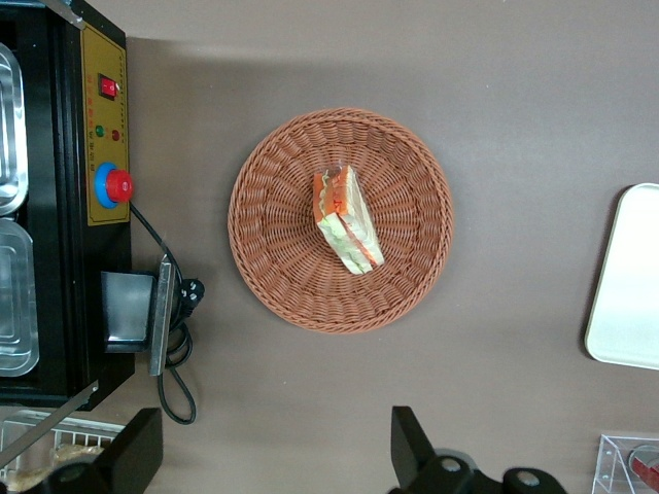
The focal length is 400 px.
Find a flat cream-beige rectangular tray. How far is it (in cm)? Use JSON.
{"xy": [628, 279], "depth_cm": 57.5}
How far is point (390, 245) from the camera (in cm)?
56.3
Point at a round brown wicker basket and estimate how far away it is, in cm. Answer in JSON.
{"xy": [412, 279], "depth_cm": 54.5}
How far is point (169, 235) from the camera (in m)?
0.57
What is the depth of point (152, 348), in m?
0.51
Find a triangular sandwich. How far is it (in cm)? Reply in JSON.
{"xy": [349, 218], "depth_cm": 44.6}
